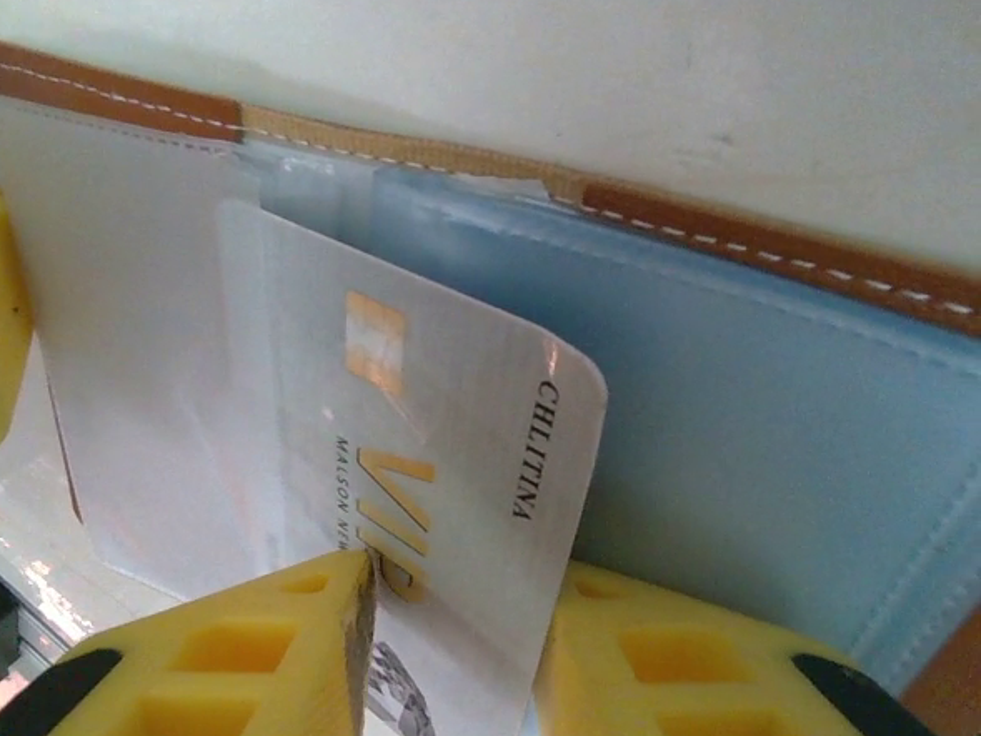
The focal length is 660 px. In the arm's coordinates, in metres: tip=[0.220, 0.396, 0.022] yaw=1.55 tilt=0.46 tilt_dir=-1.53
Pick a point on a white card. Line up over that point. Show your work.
White card: pixel (433, 432)
Going straight down, the gripper lands at: (454, 582)
Offset right in the image: about -0.002 m
Offset up in the image: about 0.029 m
Image right, in the arm's axes = (cos(yaw), sin(yaw)) = (cos(1.55), sin(1.55)) = (0.021, 1.000)
Image up, in the arm's axes = (-sin(yaw), cos(yaw)) = (-1.000, 0.021)
Move = offset right * image right + offset up * image up = -0.002 * (0.021, 1.000) + 0.029 * (-1.000, 0.021) = (-0.029, -0.001) m
Goal = tip + move = (0.220, 0.396) + (-0.029, -0.001) = (0.191, 0.395) m
Length of the move = sqrt((-0.029)^2 + (-0.001)^2) = 0.029 m
Lined up already (within 0.02 m)? 0.029 >= 0.02, so no
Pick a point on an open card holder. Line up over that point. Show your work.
Open card holder: pixel (781, 450)
Going straight down, the gripper lands at: (454, 582)
Offset right in the image: about 0.035 m
Offset up in the image: about 0.033 m
Image right, in the arm's axes = (cos(yaw), sin(yaw)) = (cos(1.55), sin(1.55)) = (0.021, 1.000)
Image up, in the arm's axes = (-sin(yaw), cos(yaw)) = (-1.000, 0.021)
Move = offset right * image right + offset up * image up = 0.035 * (0.021, 1.000) + 0.033 * (-1.000, 0.021) = (-0.032, 0.036) m
Goal = tip + move = (0.220, 0.396) + (-0.032, 0.036) = (0.188, 0.432) m
Length of the move = sqrt((-0.032)^2 + 0.036^2) = 0.048 m
Lined up already (within 0.02 m)? 0.048 >= 0.02, so no
